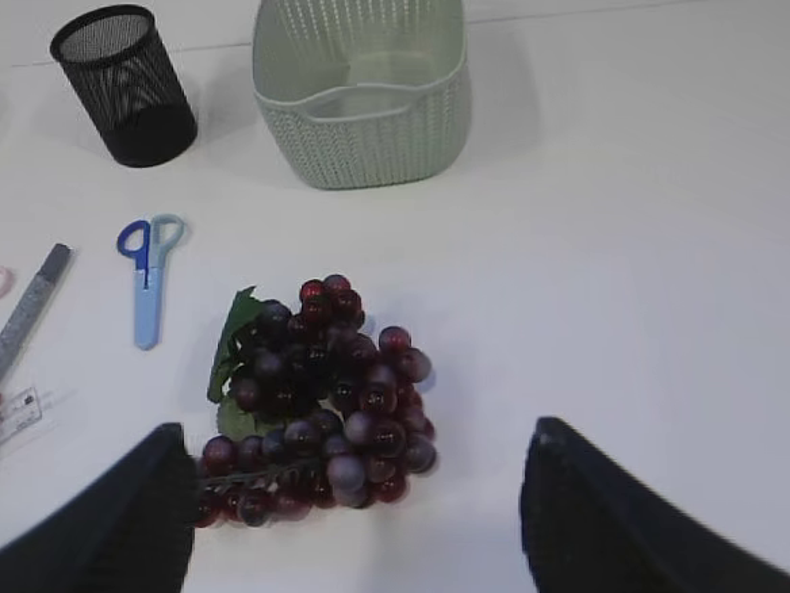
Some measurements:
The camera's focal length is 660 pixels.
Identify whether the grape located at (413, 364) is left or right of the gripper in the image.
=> right
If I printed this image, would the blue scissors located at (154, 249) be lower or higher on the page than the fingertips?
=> higher
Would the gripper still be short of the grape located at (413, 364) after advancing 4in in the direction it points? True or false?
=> true
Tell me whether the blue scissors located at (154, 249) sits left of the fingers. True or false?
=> true
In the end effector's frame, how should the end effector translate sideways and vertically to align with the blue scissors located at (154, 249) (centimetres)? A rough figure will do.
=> left 14cm; down 10cm
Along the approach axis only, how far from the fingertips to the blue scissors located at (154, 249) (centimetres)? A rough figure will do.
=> 37cm
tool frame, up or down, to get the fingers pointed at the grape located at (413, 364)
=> down
